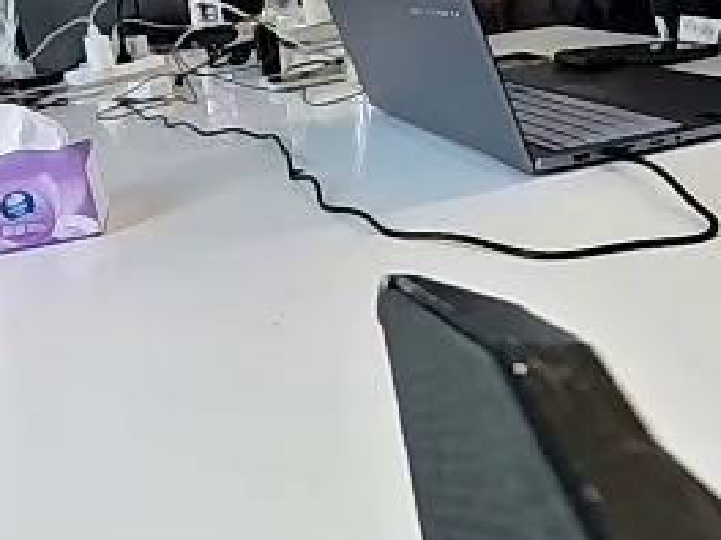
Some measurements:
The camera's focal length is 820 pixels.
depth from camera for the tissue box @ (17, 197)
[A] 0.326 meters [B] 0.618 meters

[B]

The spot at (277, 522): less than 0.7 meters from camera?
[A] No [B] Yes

[B]

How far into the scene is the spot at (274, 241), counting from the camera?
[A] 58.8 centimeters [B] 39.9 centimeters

[A]

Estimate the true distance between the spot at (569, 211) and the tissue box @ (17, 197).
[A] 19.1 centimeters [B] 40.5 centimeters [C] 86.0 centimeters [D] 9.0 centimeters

[B]

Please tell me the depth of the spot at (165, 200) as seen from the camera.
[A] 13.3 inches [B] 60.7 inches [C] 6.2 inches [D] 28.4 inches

[D]

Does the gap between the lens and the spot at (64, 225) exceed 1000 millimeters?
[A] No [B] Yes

[A]

